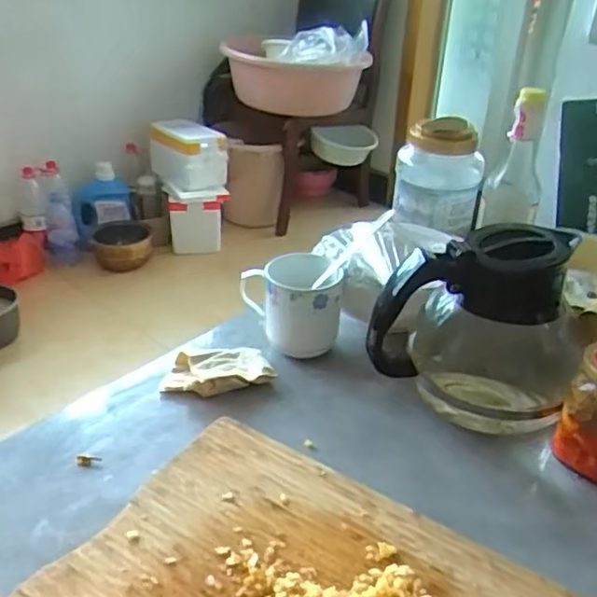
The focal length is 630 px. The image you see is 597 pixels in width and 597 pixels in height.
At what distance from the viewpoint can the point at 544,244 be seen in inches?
21.14

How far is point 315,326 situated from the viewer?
0.633 metres

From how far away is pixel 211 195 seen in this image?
1990 mm

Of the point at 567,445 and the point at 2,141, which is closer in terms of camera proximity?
the point at 567,445

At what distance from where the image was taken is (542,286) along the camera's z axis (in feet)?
1.692

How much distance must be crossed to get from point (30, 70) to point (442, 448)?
1676mm

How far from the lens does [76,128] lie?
1.929m

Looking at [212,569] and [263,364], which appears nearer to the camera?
[212,569]

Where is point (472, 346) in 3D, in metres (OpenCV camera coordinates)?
(0.165, 0.045, 0.597)

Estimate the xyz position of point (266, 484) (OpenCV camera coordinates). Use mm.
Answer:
(-25, 144, 490)

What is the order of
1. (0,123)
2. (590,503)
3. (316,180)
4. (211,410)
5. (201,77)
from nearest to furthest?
(590,503) → (211,410) → (0,123) → (201,77) → (316,180)

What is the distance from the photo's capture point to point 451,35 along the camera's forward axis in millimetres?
2262

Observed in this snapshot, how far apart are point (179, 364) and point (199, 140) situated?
149.8cm

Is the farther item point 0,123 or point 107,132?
point 107,132

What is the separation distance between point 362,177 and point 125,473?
215.6cm

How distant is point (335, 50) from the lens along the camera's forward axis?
6.391 ft

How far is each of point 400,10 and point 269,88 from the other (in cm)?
72.1

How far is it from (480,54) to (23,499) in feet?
7.160

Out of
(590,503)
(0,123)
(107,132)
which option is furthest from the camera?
(107,132)

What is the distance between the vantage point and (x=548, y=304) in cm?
51.8

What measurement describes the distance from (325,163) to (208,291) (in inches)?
27.79

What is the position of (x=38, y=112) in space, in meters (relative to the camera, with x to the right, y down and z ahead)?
(-0.759, -0.544, 1.844)

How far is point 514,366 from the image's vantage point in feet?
1.938
